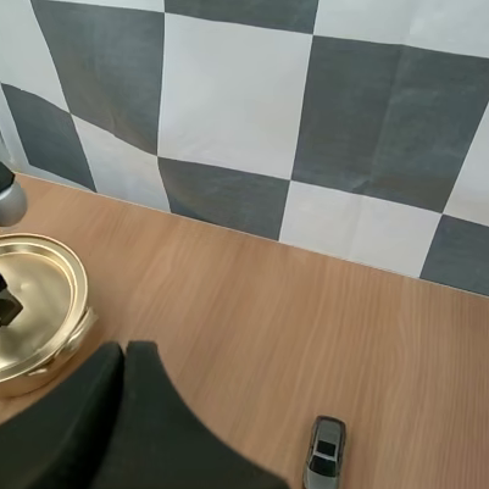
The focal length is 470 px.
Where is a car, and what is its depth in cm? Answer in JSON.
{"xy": [327, 445], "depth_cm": 38.2}
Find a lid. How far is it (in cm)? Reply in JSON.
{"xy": [45, 276], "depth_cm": 47.1}
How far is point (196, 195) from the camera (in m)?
0.585
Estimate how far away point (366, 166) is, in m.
0.479
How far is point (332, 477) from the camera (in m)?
0.369
